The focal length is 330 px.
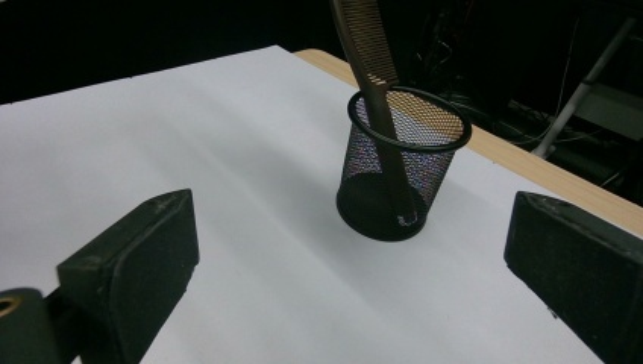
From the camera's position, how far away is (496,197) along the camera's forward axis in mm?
328

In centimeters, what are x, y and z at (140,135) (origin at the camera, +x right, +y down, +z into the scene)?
(-19.1, -4.8, 34.7)

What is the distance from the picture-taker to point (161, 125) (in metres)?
0.366

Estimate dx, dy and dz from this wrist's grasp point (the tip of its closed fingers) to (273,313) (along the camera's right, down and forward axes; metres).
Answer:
(-0.040, 0.081, 0.107)

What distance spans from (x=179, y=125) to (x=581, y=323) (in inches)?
14.97

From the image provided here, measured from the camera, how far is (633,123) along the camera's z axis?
1.238 meters

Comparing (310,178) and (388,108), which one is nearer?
(388,108)

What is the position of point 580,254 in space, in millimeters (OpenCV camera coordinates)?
(54, 15, 68)

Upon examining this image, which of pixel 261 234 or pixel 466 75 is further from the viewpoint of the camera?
pixel 466 75

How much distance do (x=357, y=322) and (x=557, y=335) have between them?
0.140 m

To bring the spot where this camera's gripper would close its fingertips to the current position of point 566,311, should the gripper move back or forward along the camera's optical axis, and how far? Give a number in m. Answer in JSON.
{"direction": "back", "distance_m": 0.040}

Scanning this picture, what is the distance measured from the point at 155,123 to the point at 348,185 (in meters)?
0.239

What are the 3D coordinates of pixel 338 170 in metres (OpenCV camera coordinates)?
(0.019, -0.011, 0.337)

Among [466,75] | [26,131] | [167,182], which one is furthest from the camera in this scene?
[466,75]

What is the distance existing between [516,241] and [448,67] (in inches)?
82.33

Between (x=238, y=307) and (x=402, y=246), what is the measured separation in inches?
5.35

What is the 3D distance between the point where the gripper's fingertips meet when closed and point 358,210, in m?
0.156

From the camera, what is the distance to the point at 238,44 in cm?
116.3

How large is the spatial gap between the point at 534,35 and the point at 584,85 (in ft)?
0.914

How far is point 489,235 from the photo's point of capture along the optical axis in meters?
0.289

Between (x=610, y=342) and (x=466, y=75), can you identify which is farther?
(x=466, y=75)

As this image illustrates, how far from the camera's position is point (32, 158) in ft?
1.004

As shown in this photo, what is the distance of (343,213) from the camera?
28.5 cm

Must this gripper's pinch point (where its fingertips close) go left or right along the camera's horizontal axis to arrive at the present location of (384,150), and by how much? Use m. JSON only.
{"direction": "right", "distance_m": 0.033}

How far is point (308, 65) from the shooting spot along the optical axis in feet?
1.711

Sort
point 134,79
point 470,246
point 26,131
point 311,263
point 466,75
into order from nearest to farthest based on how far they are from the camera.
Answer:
point 311,263 < point 470,246 < point 26,131 < point 134,79 < point 466,75

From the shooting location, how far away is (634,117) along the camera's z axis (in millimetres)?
1228
